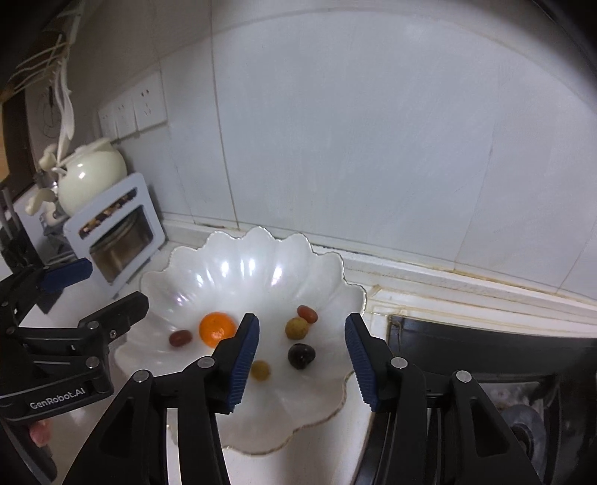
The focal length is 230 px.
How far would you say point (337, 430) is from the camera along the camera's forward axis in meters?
0.181

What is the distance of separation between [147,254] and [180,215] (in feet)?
0.341

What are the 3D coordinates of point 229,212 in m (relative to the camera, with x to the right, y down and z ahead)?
(-0.117, -0.070, 0.356)

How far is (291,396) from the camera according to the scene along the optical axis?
0.661 feet

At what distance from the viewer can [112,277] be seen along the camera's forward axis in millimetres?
307

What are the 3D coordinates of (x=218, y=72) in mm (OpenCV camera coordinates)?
(-106, -233, 207)

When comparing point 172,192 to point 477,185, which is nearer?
point 477,185

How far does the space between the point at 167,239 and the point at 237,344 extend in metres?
0.443

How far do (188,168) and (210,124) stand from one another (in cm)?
9.2

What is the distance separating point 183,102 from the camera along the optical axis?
245 millimetres

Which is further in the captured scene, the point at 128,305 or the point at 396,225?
the point at 396,225

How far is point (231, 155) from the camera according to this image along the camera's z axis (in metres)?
0.285

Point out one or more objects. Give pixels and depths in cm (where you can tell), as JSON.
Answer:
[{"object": "red-orange fruit", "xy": [306, 313], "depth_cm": 26.6}, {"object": "metal container", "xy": [116, 239], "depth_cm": 31.0}, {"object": "orange mandarin", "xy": [217, 328], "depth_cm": 23.5}, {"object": "dark red fruit", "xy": [180, 338], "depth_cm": 24.3}, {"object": "cream teapot", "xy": [91, 179]}, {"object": "small yellow fruit", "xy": [260, 369], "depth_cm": 21.4}]

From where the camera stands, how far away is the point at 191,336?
25.2 centimetres

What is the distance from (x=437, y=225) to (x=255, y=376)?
10.81 inches

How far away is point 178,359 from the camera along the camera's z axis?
0.230 m

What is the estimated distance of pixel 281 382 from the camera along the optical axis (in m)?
0.218

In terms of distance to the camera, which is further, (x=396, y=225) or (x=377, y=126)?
(x=396, y=225)
